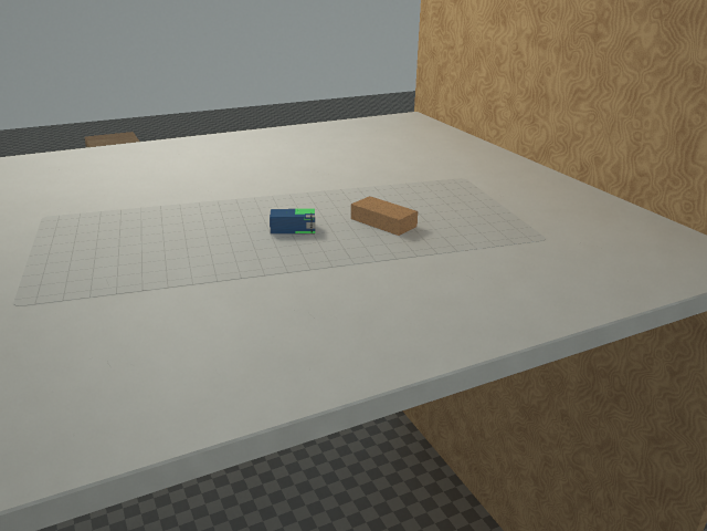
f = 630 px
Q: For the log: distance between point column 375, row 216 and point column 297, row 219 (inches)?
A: 4.4
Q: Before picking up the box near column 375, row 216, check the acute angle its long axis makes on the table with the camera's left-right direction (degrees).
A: 41
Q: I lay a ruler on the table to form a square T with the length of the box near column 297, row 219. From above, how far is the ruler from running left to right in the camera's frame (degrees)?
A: 86
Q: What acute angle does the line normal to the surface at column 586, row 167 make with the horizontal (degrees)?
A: 0
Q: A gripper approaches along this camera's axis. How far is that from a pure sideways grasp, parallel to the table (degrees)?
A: 27
